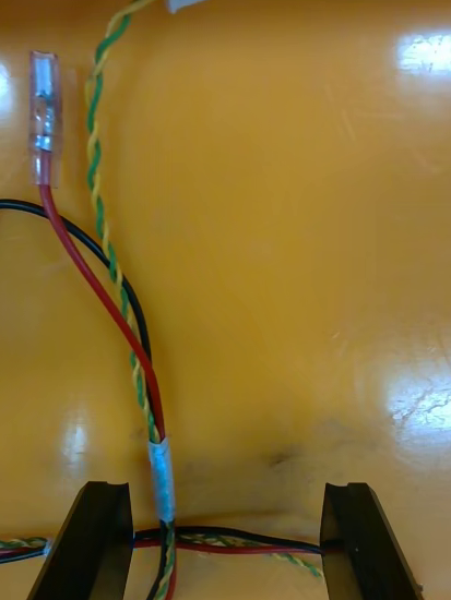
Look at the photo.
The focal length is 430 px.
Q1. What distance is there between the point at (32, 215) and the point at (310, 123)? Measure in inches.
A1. about 2.4 in

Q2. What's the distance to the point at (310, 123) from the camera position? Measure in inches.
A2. about 3.3 in

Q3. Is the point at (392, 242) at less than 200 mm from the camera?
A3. yes

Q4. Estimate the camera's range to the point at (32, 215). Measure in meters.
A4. about 0.088 m

